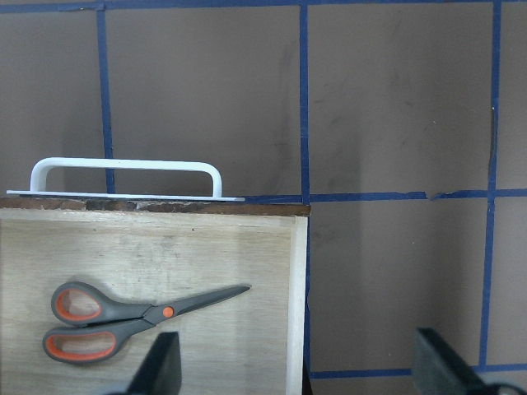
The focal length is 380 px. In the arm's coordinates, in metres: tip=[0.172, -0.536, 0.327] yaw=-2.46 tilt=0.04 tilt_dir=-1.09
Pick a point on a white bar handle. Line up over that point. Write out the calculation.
White bar handle: pixel (41, 169)
Where the gripper would land: (276, 244)
Error right in the image ≈ -0.207 m
Error up in the image ≈ 0.078 m
Image right, in the arm's axes = (cos(yaw), sin(yaw)) = (cos(-2.46), sin(-2.46)) = (-0.777, -0.630)
Image up, in the arm's axes = (-sin(yaw), cos(yaw)) = (0.630, -0.777)
Move = error right × image right + error up × image up = -0.207 × (-0.777, -0.630) + 0.078 × (0.630, -0.777) = (0.210, 0.070) m
New position = tip + move = (0.172, -0.536) + (0.210, 0.070) = (0.382, -0.466) m
Distance to move = √(0.210² + 0.070²) = 0.221 m
Lined up already (within 0.02 m)? 0.221 ≥ 0.02, so no
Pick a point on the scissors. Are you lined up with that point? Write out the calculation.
Scissors: pixel (104, 321)
Where the gripper would land: (276, 244)
Error right in the image ≈ -0.167 m
Error up in the image ≈ -0.069 m
Image right, in the arm's axes = (cos(yaw), sin(yaw)) = (cos(-2.46), sin(-2.46)) = (-0.777, -0.630)
Image up, in the arm's axes = (-sin(yaw), cos(yaw)) = (0.630, -0.777)
Move = error right × image right + error up × image up = -0.167 × (-0.777, -0.630) + (-0.069) × (0.630, -0.777) = (0.086, 0.159) m
New position = tip + move = (0.172, -0.536) + (0.086, 0.159) = (0.258, -0.377) m
Distance to move = √(0.086² + 0.159²) = 0.181 m
Lined up (within 0.02 m)? 0.181 ≥ 0.02, so no
